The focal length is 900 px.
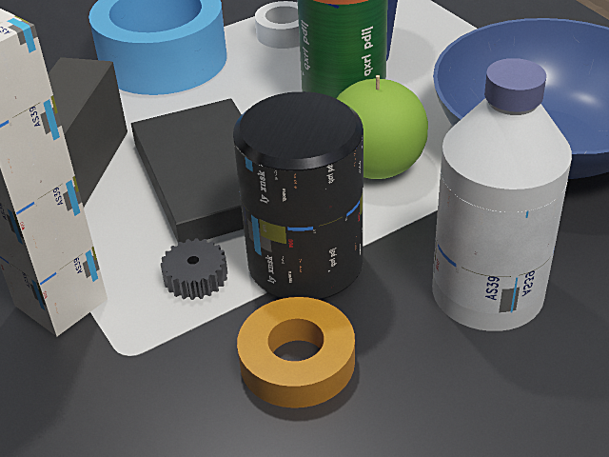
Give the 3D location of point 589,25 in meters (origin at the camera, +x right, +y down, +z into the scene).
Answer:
(0.219, -0.156, 0.691)

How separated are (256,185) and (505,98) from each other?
144mm

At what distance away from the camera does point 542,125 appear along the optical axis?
46.4 centimetres

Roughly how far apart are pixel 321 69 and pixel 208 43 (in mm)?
128

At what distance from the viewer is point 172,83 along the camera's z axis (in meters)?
0.735

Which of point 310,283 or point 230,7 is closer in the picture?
point 310,283

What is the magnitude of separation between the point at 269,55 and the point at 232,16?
0.266ft

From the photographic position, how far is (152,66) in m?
0.722

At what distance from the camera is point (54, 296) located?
0.530 meters

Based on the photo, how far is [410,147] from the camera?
61.1 centimetres

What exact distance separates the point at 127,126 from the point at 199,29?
97mm

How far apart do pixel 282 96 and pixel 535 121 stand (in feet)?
0.496

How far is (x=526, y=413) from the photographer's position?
1.607ft

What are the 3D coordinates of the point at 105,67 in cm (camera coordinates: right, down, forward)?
(-14.3, -11.6, 65.2)

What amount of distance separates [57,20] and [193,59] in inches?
7.37

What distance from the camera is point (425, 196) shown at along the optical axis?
0.630m

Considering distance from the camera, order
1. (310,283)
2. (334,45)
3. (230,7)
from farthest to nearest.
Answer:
(230,7) → (334,45) → (310,283)

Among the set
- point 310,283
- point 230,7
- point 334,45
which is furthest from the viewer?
point 230,7

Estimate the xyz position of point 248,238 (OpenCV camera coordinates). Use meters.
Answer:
(-0.034, 0.006, 0.546)

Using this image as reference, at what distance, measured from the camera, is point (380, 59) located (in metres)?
0.655

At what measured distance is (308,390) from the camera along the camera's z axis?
19.33 inches
